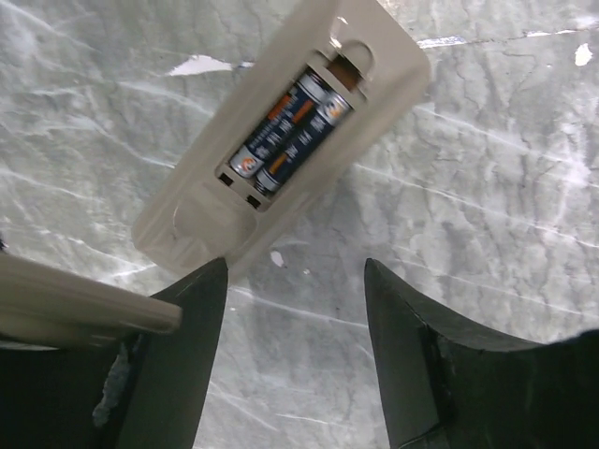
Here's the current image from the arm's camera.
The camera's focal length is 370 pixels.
Q1. Estimate the distance from the camera to the beige cover at pixel x=198, y=220.
A1. 14.2 centimeters

Q2. Looking at this picture, how long is the blue battery at pixel x=309, y=137?
A2. 4.4 centimeters

